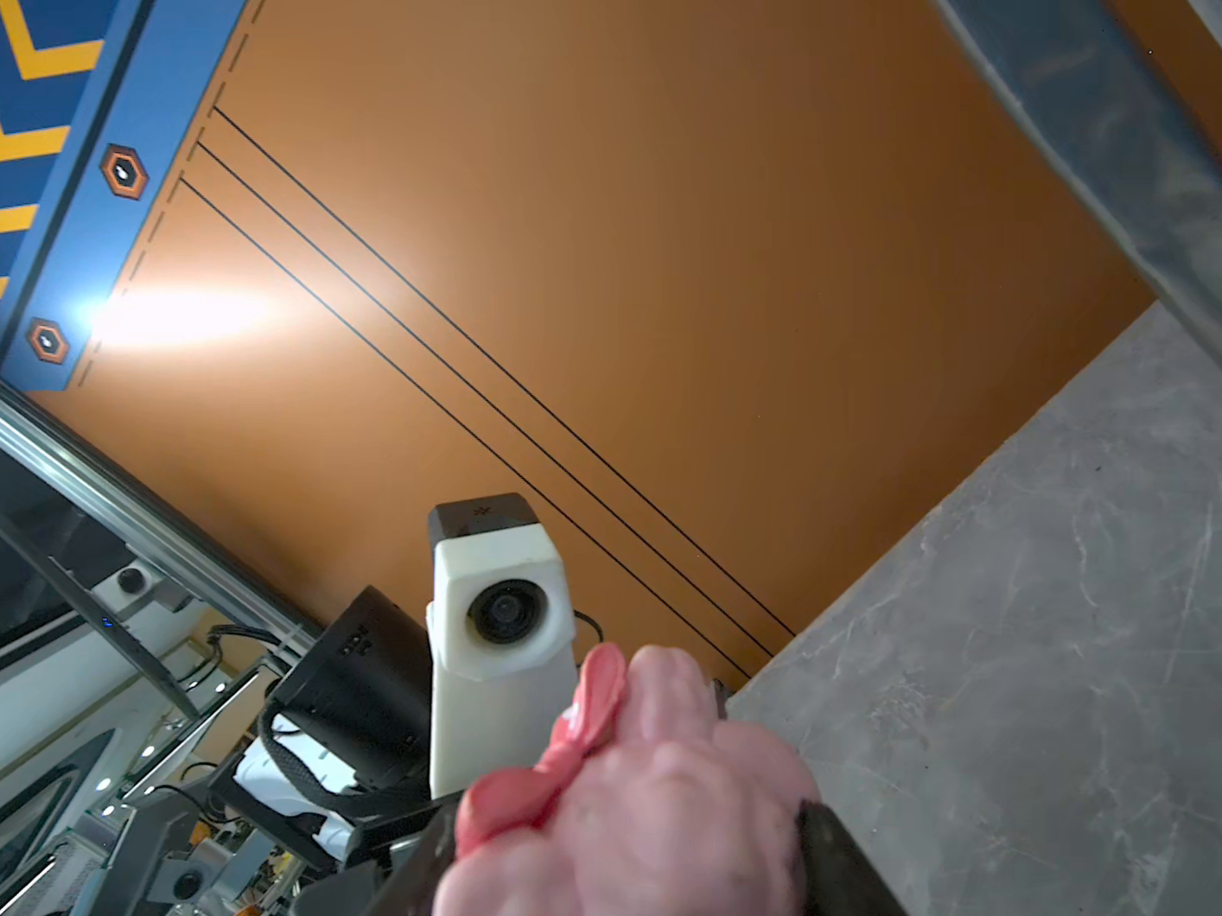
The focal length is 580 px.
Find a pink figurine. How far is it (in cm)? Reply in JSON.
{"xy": [617, 894], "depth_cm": 6.8}
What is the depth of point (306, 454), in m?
0.648
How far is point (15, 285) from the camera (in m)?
0.611
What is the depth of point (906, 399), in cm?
57.6
